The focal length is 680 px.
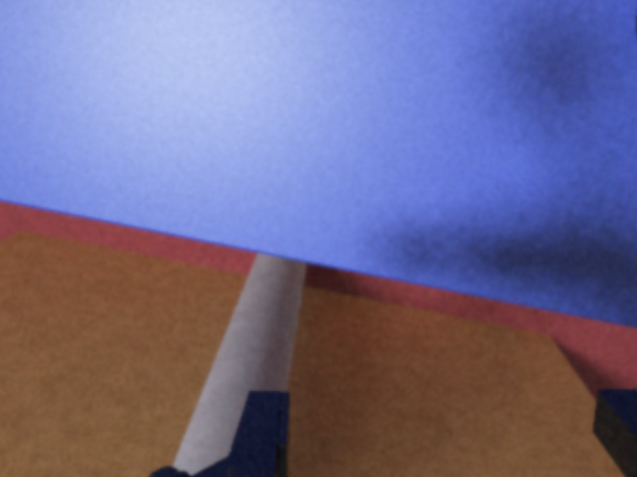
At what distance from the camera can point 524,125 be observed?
0.33 m

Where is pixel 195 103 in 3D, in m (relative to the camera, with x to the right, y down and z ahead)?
(-0.060, -0.066, 0.336)

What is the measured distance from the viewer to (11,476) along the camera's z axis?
67.3 centimetres

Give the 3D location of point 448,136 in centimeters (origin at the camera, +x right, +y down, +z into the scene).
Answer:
(6.4, -5.0, 33.6)

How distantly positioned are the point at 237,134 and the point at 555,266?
0.18 meters

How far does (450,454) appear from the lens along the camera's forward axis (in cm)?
86.7

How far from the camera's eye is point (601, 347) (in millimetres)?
1361

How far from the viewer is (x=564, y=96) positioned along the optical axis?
329mm

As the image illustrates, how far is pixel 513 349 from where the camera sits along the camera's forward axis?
1.25 m

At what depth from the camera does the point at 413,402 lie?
97.8 cm

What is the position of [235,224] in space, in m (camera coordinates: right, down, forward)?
(-0.042, -0.007, 0.352)

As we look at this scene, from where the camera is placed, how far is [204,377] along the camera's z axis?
931 mm

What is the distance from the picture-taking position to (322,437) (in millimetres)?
845
